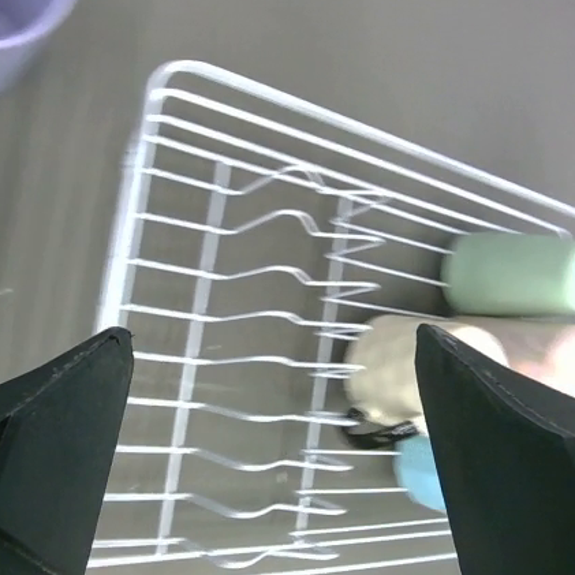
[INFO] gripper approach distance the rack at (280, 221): 22 cm
